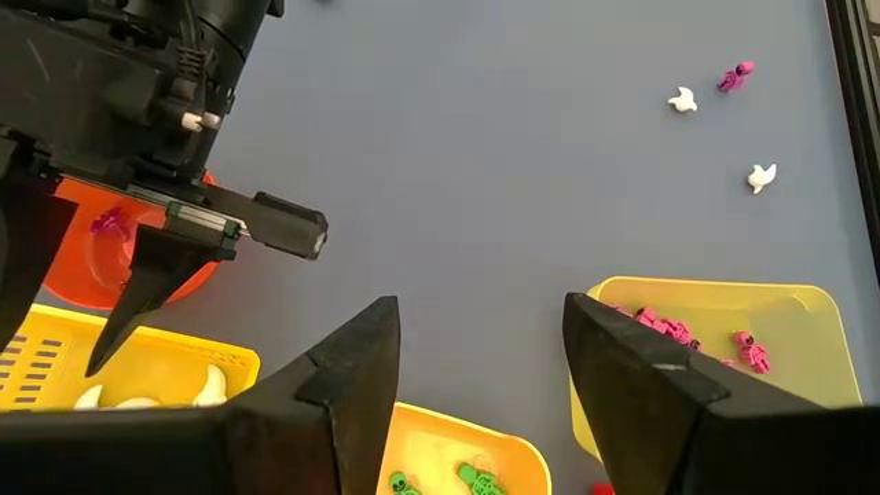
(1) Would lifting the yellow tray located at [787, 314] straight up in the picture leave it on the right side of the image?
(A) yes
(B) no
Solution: (A)
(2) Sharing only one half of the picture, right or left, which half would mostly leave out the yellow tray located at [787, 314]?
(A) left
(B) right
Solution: (A)
